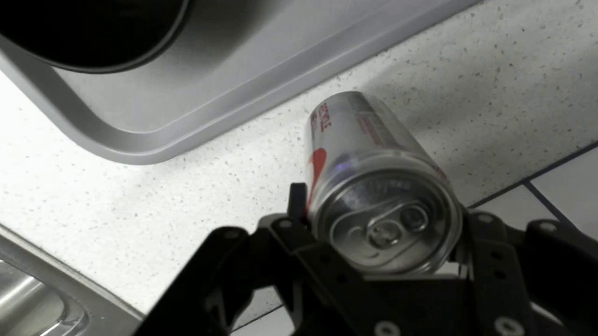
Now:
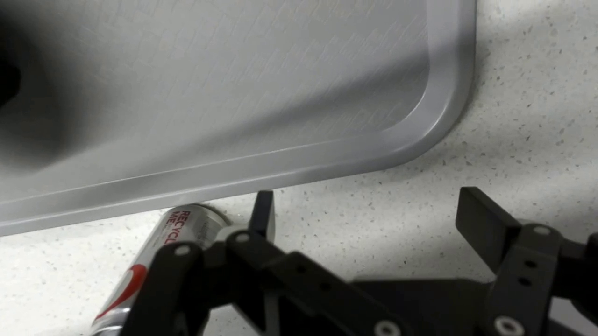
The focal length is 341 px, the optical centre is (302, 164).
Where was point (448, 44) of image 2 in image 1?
out of view
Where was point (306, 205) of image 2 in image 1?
[501, 25]
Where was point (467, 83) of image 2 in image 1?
out of view
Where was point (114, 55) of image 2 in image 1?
out of view
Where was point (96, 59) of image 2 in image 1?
out of view
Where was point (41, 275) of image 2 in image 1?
[226, 191]
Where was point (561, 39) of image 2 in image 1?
out of view
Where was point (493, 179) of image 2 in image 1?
out of view
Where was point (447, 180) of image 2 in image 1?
out of view
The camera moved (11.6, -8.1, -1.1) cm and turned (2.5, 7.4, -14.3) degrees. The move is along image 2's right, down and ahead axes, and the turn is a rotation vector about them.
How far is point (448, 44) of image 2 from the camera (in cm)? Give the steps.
Same point in image 1: out of view, so can't triangulate
Estimated depth ≈ 19.0 cm
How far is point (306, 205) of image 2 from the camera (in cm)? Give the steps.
Same point in image 1: (501, 25)
Lens distortion: small
With the camera's turn undone = (501, 25) rotated by (-2.5, -7.4, 14.3) degrees = (467, 94)
Shift in x = 467 − 306 = 161 px
Pixels from centre = 467 − 302 = 165 px
Depth = (focal length × move right − pixels from centre × move ahead) ÷ shift = (341 × 11.6 − 165 × (-1.1)) ÷ 161 = (3955.6 − (-181.5)) ÷ 161 = 4137.1 ÷ 161 = 25.7 cm
